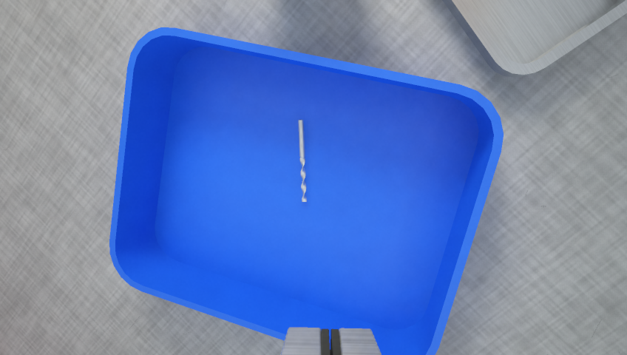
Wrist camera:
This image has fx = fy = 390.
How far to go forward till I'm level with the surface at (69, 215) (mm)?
247

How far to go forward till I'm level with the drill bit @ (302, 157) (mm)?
195

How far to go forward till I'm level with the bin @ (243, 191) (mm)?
207

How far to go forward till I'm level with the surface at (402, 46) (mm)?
190

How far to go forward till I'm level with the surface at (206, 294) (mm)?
173

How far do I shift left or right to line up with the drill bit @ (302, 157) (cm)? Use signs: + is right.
-1.4

